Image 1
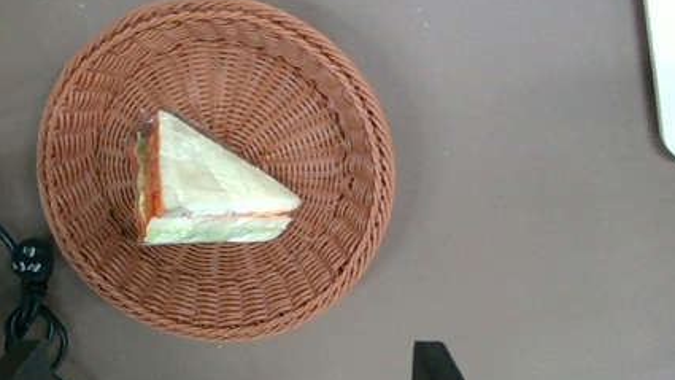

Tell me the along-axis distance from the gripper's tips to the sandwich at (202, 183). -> 0.302 m
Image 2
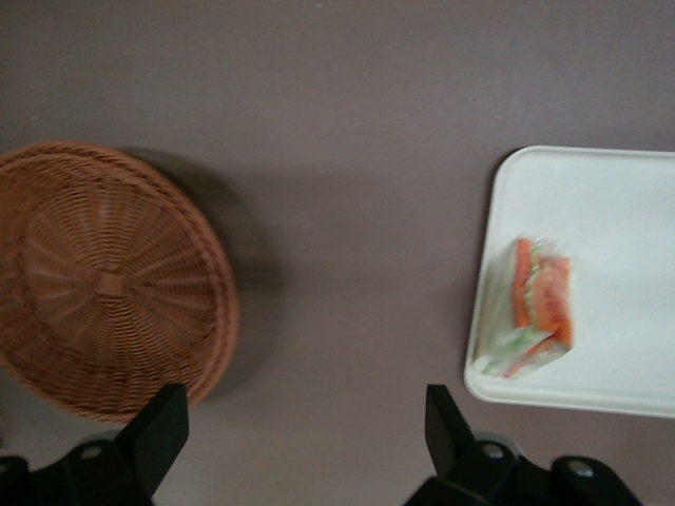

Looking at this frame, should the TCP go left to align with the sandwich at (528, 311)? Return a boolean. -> False
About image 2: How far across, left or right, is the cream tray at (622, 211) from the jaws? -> 0.276 m right
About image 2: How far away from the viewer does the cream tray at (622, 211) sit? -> 0.377 m
